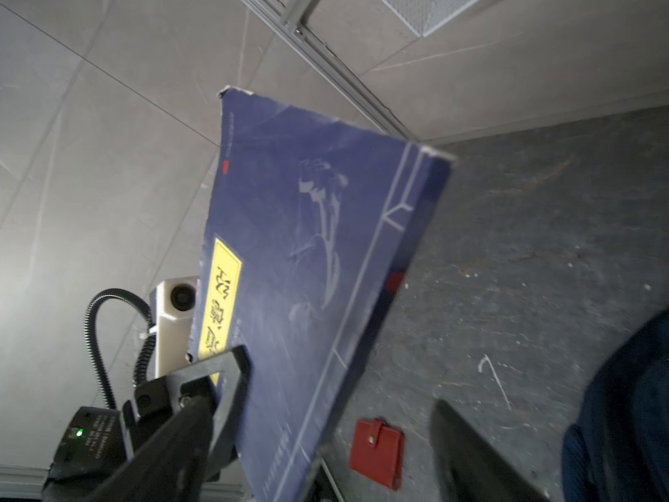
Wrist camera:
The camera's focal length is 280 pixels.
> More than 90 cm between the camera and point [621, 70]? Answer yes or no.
no
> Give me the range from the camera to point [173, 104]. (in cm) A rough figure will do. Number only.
53
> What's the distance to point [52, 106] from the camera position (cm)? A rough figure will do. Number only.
45
